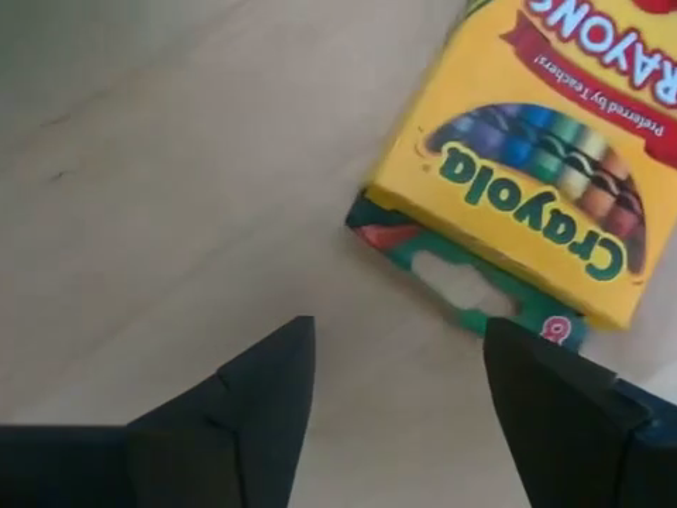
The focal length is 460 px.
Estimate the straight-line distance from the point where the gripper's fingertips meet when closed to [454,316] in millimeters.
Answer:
20

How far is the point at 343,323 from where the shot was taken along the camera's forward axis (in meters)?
0.118

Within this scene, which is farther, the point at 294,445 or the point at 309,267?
the point at 309,267

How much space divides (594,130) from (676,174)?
0.079ft

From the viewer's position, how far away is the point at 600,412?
6.2 centimetres

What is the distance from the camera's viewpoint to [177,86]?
0.376 ft

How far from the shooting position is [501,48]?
0.110 meters

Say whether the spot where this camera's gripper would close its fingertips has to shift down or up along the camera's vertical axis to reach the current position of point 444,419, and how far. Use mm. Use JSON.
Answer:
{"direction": "down", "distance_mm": 24}

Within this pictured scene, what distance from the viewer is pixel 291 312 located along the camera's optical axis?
0.383 ft

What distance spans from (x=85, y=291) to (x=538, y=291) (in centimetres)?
11.2

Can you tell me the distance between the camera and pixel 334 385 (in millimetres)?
118

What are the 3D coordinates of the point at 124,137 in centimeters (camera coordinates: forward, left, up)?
(11.3, 5.2, 2.8)

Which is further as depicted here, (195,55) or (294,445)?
(195,55)

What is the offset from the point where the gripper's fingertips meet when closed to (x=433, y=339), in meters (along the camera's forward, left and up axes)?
(0.011, -0.011, -0.002)

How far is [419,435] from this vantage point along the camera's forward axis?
0.392 feet

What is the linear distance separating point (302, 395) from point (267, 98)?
0.073 m

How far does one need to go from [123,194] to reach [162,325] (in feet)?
0.110

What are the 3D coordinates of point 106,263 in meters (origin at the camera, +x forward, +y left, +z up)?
(0.112, 0.056, -0.002)

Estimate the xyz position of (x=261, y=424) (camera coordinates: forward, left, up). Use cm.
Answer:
(6.6, 1.1, -2.5)

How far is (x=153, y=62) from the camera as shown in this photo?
0.375 feet

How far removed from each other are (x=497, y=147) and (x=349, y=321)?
0.056 metres

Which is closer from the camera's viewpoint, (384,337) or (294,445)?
(294,445)

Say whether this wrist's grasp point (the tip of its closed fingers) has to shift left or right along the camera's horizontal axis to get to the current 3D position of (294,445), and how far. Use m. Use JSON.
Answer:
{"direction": "left", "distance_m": 0.023}

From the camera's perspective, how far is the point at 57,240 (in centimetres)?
11.1

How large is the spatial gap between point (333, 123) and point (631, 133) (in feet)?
0.243
